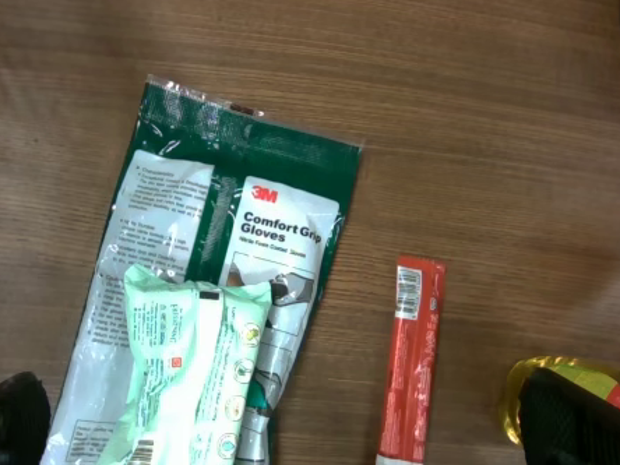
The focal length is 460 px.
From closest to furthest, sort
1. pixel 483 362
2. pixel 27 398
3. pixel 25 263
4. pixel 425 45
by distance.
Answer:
1. pixel 27 398
2. pixel 25 263
3. pixel 483 362
4. pixel 425 45

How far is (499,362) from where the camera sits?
11.89 inches

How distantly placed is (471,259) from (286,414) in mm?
156

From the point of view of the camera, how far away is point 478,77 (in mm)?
325

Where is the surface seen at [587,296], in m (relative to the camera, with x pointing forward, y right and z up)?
(0.319, 0.190, -0.044)

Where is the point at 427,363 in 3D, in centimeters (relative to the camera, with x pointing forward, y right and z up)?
(28.2, 7.2, -8.1)

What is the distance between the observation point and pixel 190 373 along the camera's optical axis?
9.12 inches

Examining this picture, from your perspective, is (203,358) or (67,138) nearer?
(203,358)

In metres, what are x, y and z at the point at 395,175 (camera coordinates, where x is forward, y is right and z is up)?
(0.305, 0.057, 0.038)

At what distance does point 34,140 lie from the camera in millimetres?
268

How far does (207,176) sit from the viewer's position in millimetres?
270

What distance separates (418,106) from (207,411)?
234mm

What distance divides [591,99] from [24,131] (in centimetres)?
38.7

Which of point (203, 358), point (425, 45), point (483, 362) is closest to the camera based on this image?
point (203, 358)

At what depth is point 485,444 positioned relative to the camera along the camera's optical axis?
0.294 meters

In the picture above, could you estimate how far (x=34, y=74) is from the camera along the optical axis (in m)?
0.273

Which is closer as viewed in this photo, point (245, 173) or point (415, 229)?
point (245, 173)

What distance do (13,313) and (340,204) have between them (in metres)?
0.206

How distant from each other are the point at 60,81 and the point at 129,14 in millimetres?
62

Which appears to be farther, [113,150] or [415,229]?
[415,229]

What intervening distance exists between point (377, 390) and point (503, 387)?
0.085 metres

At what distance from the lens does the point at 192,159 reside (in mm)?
273

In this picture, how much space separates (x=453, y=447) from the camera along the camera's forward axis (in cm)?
29.0
